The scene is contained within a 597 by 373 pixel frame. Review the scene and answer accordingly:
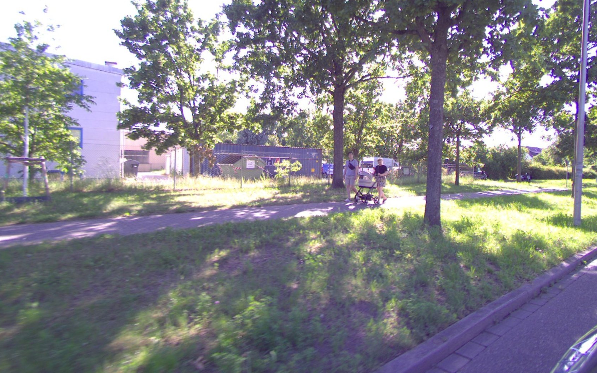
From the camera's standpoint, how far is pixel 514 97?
55.2 feet

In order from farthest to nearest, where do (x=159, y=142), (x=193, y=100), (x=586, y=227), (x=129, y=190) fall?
(x=193, y=100), (x=159, y=142), (x=129, y=190), (x=586, y=227)

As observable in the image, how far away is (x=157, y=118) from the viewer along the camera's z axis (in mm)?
14873

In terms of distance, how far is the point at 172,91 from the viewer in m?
17.2

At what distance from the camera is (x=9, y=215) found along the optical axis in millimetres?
7676

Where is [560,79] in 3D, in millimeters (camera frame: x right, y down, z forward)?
(10367, -4058, 13913)

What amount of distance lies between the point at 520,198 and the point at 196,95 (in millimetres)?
14492

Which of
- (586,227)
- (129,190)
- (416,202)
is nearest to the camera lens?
(586,227)

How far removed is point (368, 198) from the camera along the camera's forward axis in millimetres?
12250

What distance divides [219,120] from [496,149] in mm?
49212

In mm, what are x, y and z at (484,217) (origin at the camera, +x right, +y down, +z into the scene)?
(4745, 766, 9133)

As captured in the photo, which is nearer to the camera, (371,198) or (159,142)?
(371,198)

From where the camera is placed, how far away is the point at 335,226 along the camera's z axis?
7.60 meters

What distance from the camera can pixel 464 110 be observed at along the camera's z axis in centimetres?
2367

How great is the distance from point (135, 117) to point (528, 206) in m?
15.9

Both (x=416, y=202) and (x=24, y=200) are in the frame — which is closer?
(x=24, y=200)

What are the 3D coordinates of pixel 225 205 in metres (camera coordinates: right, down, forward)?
(-2.15, 0.53, 10.46)

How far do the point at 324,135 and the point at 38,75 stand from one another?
18.5 metres

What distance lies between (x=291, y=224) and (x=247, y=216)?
5.35 feet

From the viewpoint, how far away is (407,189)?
1801 centimetres

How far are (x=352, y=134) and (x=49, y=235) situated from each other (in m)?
22.4

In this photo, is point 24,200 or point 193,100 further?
point 193,100

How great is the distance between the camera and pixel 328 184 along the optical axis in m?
17.0
